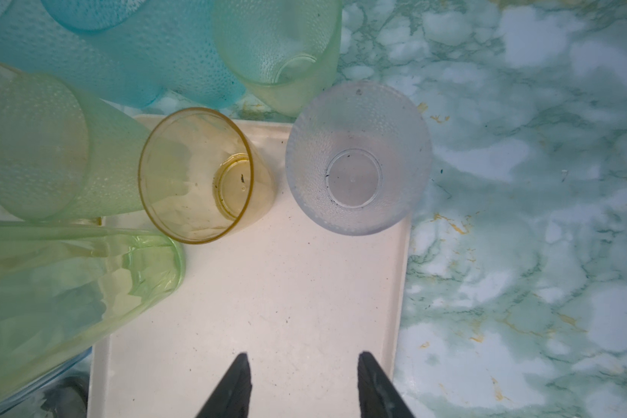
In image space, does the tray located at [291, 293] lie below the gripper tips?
No.
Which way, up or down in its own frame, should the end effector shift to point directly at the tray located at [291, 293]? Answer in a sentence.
Shift down.
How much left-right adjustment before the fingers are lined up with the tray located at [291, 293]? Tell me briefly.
Roughly 0.6 centimeters to the left for the tray.
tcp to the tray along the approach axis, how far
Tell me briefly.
10.7 centimeters in the pointing direction.
